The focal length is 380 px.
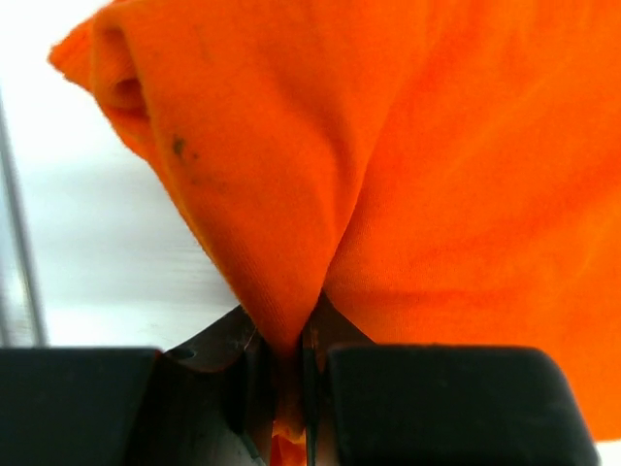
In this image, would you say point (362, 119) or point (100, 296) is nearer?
point (362, 119)

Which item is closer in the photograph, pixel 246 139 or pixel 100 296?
pixel 246 139

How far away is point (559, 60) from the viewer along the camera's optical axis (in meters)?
0.117

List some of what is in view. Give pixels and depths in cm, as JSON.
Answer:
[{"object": "orange cloth", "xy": [408, 165], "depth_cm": 12.5}]

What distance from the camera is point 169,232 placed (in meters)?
0.145

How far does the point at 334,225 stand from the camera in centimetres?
11.5

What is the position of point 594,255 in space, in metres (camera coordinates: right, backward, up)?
(0.110, -0.143, -0.006)

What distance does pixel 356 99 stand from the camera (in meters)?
0.112

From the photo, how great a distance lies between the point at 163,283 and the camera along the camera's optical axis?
0.152 meters

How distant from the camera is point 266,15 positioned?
0.104 meters

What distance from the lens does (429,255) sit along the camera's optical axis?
0.133 metres

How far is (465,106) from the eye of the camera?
4.72 inches

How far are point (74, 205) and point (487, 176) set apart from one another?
149mm

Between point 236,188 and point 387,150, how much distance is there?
54mm

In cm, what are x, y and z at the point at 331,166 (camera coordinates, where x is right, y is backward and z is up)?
(0.7, -11.4, 2.2)

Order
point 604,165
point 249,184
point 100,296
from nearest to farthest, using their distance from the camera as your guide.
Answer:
point 249,184, point 604,165, point 100,296

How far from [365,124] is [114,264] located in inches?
4.28

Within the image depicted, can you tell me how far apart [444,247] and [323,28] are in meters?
0.081
